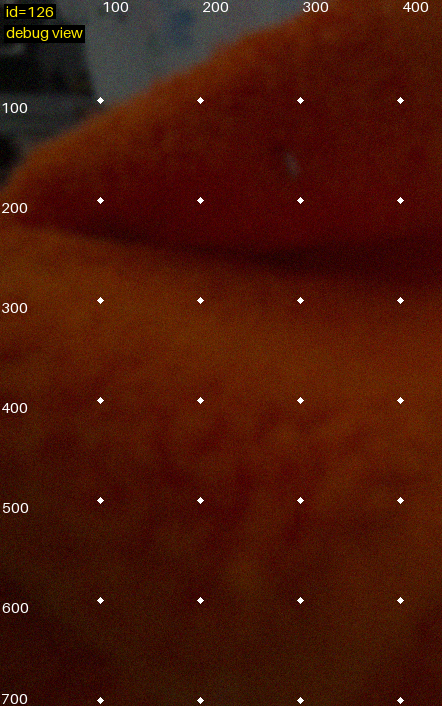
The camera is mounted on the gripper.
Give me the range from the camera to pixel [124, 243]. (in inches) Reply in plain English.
In this image, the depth of pixel [124, 243] is roughly 2.8 in.
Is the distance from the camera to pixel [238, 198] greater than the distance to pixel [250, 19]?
nope
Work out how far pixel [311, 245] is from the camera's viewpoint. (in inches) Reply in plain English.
Pixel [311, 245] sits 2.7 in from the camera.
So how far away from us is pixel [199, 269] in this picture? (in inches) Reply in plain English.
Seen from the camera, pixel [199, 269] lies at a depth of 2.7 in.
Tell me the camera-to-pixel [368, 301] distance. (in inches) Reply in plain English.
Seen from the camera, pixel [368, 301] lies at a depth of 2.5 in.
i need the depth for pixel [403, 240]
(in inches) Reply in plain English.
From where the picture was taken, pixel [403, 240] is about 2.6 in away.
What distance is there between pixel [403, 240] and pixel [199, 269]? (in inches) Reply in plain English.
distance from pixel [403, 240] to pixel [199, 269] is roughly 1.2 in
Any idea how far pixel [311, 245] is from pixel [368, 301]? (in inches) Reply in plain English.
Measured in 3D, the distance from pixel [311, 245] to pixel [368, 301] is 0.5 in.
